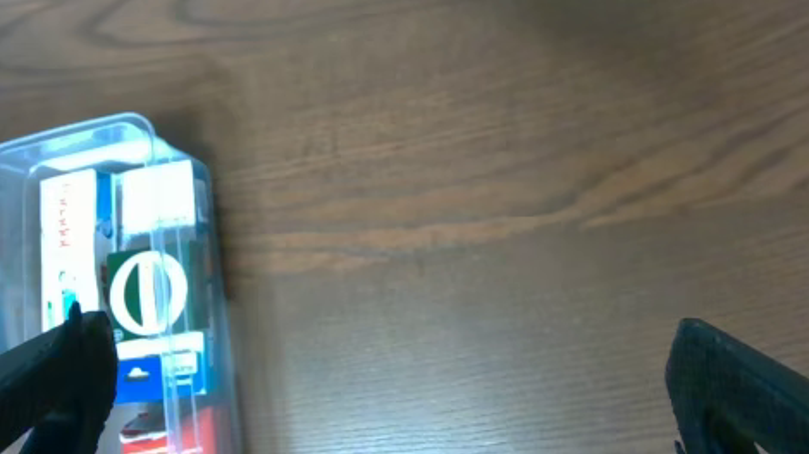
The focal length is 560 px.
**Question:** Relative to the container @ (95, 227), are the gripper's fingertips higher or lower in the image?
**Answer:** Lower.

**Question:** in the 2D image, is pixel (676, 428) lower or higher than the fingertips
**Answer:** Lower.

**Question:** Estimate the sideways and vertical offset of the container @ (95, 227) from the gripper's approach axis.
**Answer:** 8.3 inches left, 5.5 inches down.

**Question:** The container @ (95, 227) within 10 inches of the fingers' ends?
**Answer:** No.

